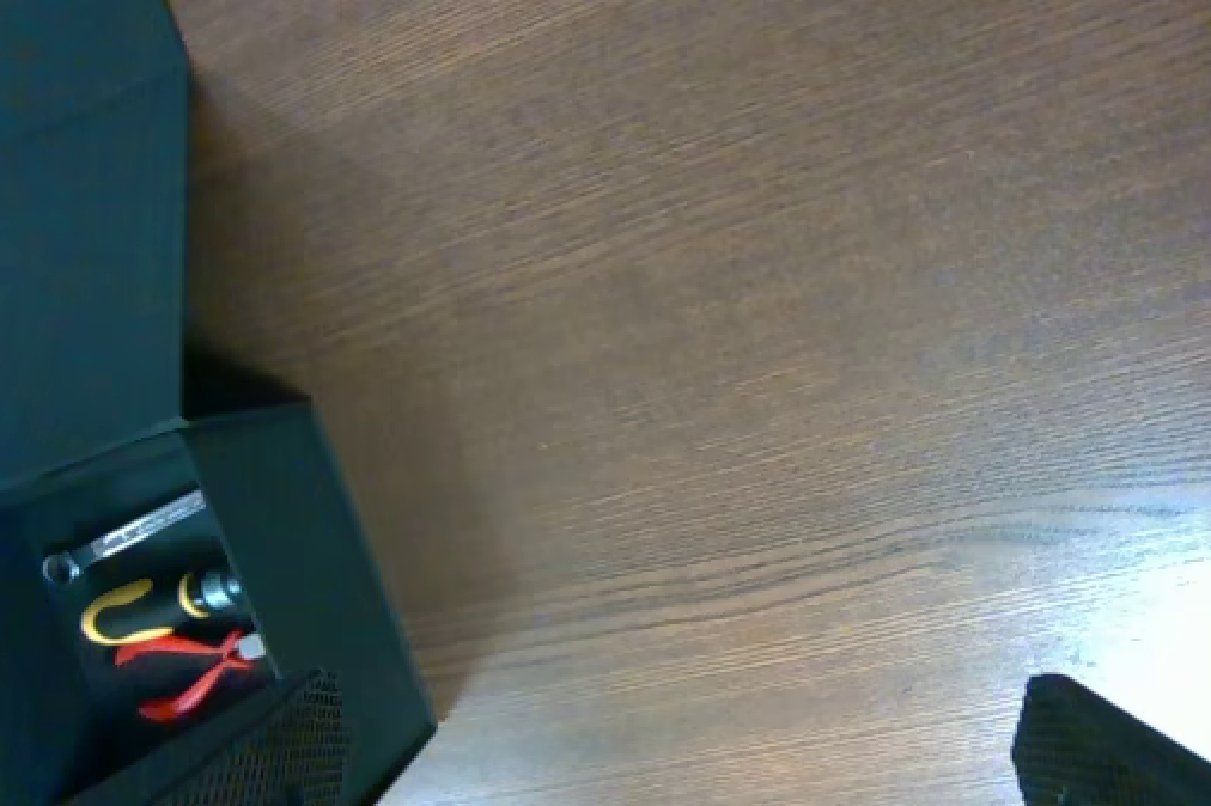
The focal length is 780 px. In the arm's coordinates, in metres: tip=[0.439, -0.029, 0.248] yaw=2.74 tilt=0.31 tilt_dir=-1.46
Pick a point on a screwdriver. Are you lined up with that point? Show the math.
Screwdriver: at (137, 611)
Spot straight below the gripper: (771, 415)
Error right in the picture ≈ -0.311 m
Error up in the picture ≈ -0.104 m
Picture right, in the arm's axes = (cos(yaw), sin(yaw)) = (cos(2.74), sin(2.74)) = (-0.920, 0.391)
Picture up, in the arm's axes = (-sin(yaw), cos(yaw)) = (-0.391, -0.920)
Move = error right * picture right + error up * picture up = -0.311 * (-0.920, 0.391) + (-0.104) * (-0.391, -0.920) = (0.327, -0.026) m
Goal = tip + move = (0.439, -0.029) + (0.327, -0.026) = (0.766, -0.055) m
Length of the move = sqrt(0.327^2 + (-0.026)^2) = 0.328 m
Lined up (within 0.02 m)? 0.328 >= 0.02, so no
